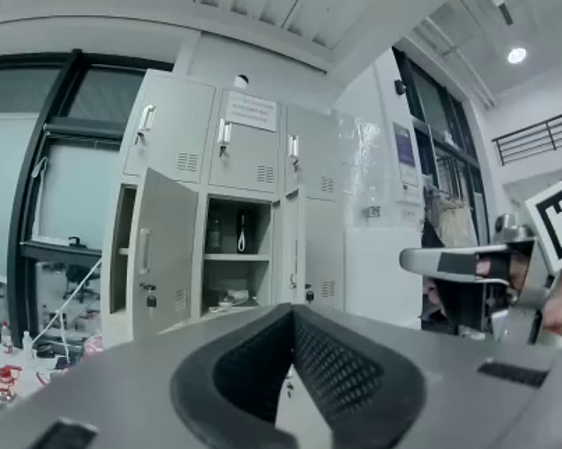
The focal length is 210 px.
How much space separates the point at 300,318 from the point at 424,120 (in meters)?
3.824

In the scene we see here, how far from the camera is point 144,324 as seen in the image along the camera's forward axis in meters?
0.437

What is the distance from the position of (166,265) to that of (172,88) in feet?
2.175

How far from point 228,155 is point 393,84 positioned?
2.521 metres

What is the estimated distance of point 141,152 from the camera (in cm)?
62.5

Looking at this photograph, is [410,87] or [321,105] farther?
[410,87]

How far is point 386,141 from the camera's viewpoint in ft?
5.944

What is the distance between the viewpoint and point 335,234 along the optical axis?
0.900m

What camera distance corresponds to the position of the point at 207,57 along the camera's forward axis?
1.192 metres

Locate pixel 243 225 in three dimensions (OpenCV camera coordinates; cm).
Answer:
(-16.3, 0.4, 90.6)

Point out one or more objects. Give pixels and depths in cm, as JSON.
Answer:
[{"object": "open door", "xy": [163, 255], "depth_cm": 53.0}]

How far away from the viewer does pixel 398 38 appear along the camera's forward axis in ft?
3.448

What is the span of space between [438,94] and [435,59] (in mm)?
767

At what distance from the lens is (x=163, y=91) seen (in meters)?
0.660

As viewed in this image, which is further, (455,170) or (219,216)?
(455,170)

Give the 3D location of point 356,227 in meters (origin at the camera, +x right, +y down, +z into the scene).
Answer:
(0.344, 0.020, 0.933)

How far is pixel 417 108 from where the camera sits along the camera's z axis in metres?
2.724
